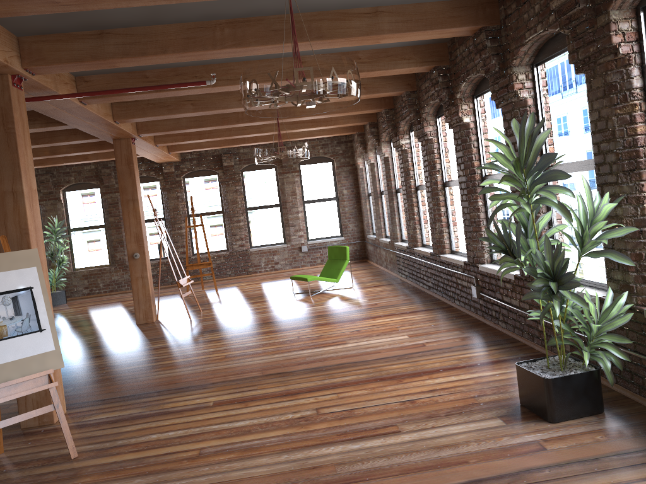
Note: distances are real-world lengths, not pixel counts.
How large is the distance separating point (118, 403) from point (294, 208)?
9350mm

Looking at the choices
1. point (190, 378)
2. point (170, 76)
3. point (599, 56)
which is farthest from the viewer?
point (170, 76)

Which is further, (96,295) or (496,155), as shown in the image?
(96,295)

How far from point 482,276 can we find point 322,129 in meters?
6.70

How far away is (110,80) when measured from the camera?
6.33 metres

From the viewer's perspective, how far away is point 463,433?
3761 mm

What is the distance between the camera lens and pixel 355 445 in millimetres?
3766

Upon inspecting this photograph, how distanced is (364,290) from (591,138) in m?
6.19

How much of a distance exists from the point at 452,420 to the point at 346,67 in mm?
2563

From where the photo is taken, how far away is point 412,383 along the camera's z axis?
4856 millimetres

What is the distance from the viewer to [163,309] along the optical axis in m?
10.5

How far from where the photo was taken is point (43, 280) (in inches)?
171

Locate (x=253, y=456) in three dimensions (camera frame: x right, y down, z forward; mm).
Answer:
(-473, 1631, 3789)

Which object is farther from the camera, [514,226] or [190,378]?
[190,378]

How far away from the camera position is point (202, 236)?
14264 mm

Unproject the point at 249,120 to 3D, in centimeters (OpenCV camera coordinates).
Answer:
(-124, -162, 940)

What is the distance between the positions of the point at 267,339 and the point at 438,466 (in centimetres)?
400

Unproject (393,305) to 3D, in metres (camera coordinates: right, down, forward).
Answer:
(1.06, 1.33, 8.34)

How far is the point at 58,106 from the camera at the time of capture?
6.32m

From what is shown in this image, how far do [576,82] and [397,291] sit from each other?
5513mm

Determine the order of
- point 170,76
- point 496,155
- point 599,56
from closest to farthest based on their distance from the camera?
point 496,155
point 599,56
point 170,76

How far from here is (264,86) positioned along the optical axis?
11.2 feet
